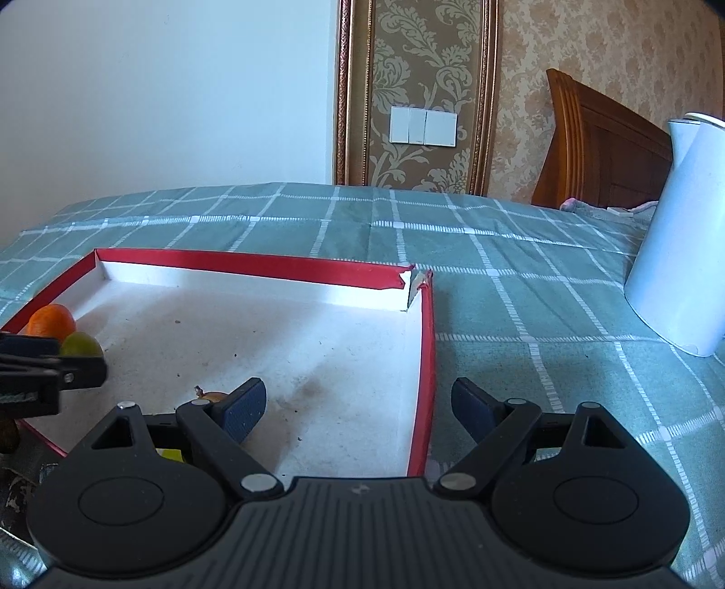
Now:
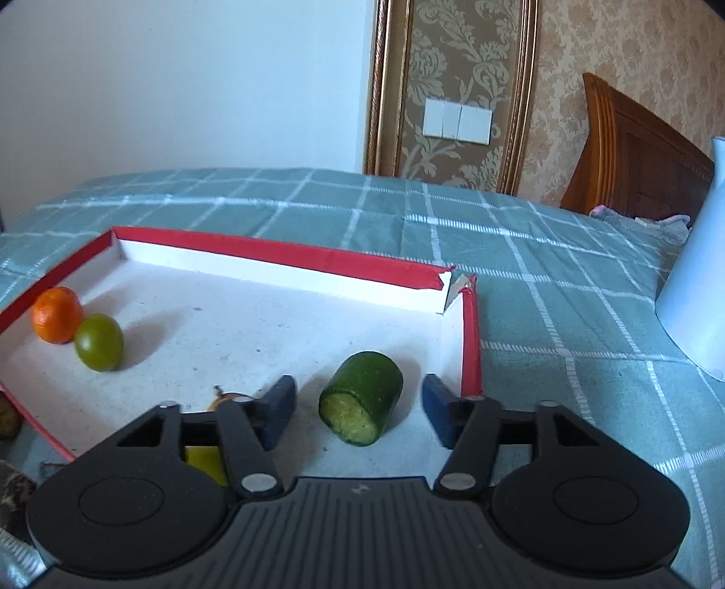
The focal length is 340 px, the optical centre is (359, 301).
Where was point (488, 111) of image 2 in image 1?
[453, 114]
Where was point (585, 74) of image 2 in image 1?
[549, 70]
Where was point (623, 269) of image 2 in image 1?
[590, 258]
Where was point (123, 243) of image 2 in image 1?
[105, 265]
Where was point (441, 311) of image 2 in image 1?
[404, 309]
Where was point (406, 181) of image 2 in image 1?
[374, 189]
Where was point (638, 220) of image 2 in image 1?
[610, 210]
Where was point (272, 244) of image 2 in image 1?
[245, 257]
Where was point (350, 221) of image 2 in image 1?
[319, 230]
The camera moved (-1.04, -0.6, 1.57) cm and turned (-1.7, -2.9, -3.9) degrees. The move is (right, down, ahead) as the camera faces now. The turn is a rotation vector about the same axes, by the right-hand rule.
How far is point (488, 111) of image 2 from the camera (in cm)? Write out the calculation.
Same point in image 1: (453, 114)
Lens distortion: too large to triangulate
Estimated depth ≈ 67.1 cm
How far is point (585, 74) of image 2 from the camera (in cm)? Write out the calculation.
Same point in image 1: (549, 70)
Lens distortion: too large to triangulate
Estimated depth ≈ 64.9 cm
